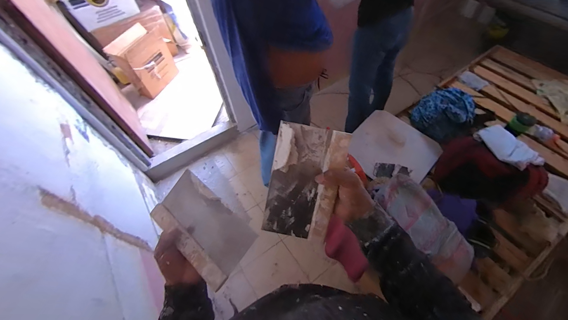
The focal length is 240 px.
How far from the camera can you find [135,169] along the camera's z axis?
1.748m

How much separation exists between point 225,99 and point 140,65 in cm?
106.0

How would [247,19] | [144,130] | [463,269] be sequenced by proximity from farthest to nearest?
[144,130] → [463,269] → [247,19]

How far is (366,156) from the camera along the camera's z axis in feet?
4.803

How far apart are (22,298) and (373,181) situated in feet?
4.043

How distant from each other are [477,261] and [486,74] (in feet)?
5.145

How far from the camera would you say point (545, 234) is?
1.128 m

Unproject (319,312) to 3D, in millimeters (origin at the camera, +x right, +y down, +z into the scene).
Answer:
(44, 188, 296)

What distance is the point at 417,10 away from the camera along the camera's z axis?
2.243 m

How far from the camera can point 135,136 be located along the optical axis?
1.829 meters

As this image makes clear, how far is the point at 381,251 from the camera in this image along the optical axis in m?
0.390

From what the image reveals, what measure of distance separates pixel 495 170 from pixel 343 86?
1.663 metres

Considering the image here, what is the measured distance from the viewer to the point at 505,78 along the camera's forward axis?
1.896 meters

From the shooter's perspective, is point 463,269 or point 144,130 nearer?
point 463,269

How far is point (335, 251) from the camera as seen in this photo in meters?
1.049

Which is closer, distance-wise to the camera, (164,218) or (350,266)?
(164,218)

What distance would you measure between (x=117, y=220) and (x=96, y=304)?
53.8cm

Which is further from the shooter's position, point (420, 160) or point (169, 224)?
point (420, 160)

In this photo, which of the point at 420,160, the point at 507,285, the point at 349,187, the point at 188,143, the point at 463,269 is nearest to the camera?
the point at 349,187

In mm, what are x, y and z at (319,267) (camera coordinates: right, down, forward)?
(230, 693, 1538)

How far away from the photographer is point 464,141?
51.91 inches

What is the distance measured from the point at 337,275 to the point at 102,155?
5.066 ft

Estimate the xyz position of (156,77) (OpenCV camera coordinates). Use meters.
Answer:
(-1.338, -0.862, 2.501)
